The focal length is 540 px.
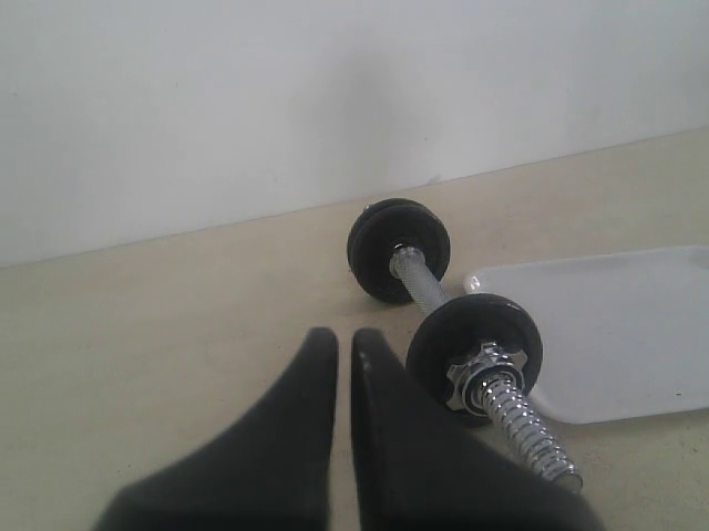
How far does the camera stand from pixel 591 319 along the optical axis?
0.467m

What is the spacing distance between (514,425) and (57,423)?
0.331 metres

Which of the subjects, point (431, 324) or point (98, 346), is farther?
point (98, 346)

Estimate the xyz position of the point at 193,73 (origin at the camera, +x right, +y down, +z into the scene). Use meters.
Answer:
(-0.174, -0.183, 0.599)

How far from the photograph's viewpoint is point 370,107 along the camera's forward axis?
680 millimetres

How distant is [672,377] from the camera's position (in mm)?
398

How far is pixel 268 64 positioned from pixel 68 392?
38.9cm

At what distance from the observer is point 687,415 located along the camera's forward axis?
1.201 feet

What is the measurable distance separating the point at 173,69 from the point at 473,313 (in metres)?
0.435

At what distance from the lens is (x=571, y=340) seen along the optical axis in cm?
44.4

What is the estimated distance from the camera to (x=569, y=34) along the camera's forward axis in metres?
0.706

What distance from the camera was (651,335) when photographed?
0.441 m

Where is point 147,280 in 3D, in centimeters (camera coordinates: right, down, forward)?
(-22.2, 4.3, 59.5)

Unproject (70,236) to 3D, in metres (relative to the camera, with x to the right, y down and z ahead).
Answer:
(-0.334, -0.006, 0.652)

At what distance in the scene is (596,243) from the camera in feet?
1.892

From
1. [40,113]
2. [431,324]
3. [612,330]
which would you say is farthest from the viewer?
[40,113]

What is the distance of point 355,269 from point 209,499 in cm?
42.9

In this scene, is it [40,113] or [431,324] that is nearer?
[431,324]

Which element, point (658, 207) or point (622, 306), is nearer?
point (622, 306)

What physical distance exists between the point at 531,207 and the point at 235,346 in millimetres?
400

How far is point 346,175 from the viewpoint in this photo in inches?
28.25

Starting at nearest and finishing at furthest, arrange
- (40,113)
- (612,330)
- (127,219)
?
(612,330), (40,113), (127,219)

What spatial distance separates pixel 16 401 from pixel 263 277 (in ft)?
0.789
